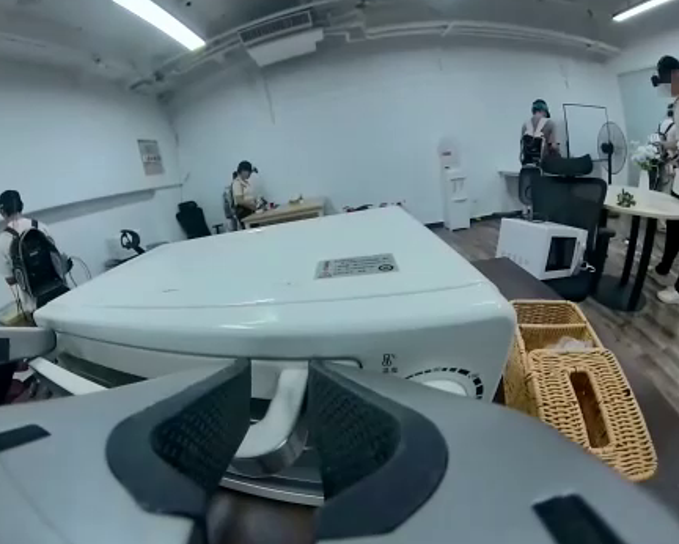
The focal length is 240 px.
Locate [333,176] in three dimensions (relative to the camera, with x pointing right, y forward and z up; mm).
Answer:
(-44, 3356, 1394)

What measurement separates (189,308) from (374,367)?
0.355 feet

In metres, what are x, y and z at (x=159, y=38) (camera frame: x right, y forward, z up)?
(-2.025, 1.532, 2.888)

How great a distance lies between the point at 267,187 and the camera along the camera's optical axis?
135.35 inches

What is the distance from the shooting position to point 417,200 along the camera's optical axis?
3.46m

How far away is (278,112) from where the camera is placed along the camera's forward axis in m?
2.98

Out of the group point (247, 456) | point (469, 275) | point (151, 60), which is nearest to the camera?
point (247, 456)

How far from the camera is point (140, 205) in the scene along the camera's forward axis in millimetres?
2458

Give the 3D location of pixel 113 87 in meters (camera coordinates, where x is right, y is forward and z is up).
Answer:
(-2.881, 1.675, 2.489)

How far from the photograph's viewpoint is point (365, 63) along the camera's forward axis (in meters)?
2.69

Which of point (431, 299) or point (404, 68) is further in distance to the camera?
point (404, 68)

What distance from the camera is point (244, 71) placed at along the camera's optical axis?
8.826 feet

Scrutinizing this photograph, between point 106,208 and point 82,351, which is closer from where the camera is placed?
point 82,351

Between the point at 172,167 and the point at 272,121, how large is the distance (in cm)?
188.6

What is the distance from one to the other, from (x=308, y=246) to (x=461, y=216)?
3.78 m

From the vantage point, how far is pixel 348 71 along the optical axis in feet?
8.99

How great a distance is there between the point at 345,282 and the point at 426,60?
407.2cm

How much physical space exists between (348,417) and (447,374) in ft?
0.15

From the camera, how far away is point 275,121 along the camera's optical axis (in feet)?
9.96

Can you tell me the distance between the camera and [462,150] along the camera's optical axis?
123.53 inches

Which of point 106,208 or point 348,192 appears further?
point 348,192

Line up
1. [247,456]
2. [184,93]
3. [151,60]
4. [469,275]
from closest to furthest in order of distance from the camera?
[247,456], [469,275], [151,60], [184,93]

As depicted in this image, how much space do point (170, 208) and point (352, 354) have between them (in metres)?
4.17
